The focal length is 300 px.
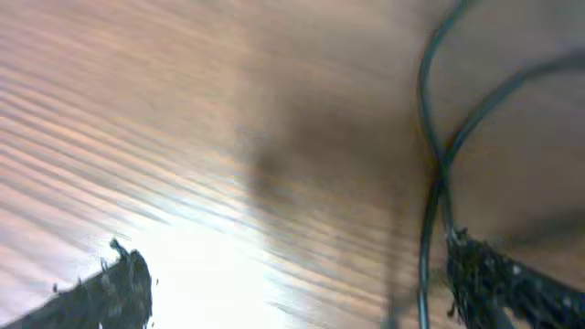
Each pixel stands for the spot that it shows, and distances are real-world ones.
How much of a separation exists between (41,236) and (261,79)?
145 mm

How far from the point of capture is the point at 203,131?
0.155m

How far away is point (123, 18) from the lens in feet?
0.519

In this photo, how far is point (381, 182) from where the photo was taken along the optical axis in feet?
0.496

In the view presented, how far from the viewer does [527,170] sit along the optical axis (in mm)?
149

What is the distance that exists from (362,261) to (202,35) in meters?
0.145

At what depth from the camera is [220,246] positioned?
15.4 cm

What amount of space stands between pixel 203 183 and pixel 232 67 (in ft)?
0.206

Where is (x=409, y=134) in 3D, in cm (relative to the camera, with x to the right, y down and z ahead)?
(6.1, -1.4, 15.1)

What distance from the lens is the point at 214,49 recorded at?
0.156m

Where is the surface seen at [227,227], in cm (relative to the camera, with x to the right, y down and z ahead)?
(-3.2, 3.3, 15.4)

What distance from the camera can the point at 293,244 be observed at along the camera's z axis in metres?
0.152

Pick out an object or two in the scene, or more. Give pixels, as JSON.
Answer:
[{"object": "black cable", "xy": [431, 205]}]

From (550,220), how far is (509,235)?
0.022 m

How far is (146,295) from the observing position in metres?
0.095
